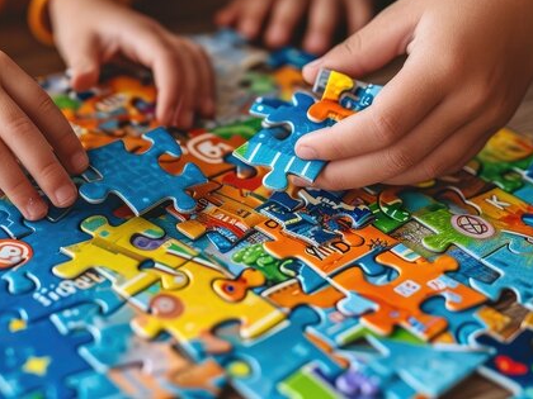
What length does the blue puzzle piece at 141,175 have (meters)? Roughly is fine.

0.05 metres

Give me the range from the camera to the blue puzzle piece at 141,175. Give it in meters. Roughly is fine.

0.52 metres

